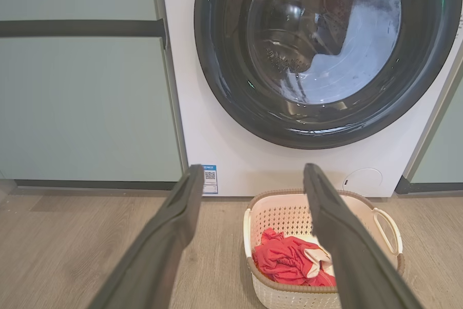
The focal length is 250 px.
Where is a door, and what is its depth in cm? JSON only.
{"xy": [222, 92], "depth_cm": 53.0}
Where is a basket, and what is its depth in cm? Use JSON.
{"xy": [288, 298], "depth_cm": 45.4}
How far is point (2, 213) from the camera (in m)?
0.713
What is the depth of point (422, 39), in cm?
47.6
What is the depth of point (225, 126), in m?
0.614
